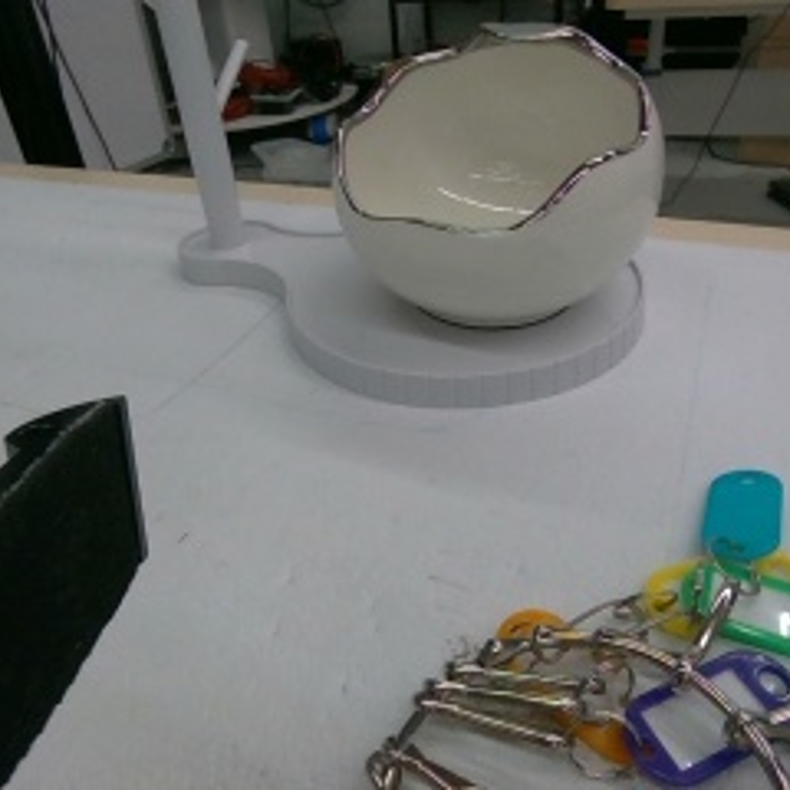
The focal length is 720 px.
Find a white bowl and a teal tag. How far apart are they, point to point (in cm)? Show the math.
White bowl: at (501, 146), depth ≈ 33.3 cm
Teal tag: at (742, 518), depth ≈ 21.2 cm
Offset in the image plane ≈ 16.2 cm
Depth offset = 33.3 − 21.2 = 12.1 cm
Straight-line distance = √(offset in the image plane² + depth offset²) = √(16.2² + 12.1²) = 20.2 cm
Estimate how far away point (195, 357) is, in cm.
33.0
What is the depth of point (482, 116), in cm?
32.8
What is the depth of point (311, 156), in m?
2.652
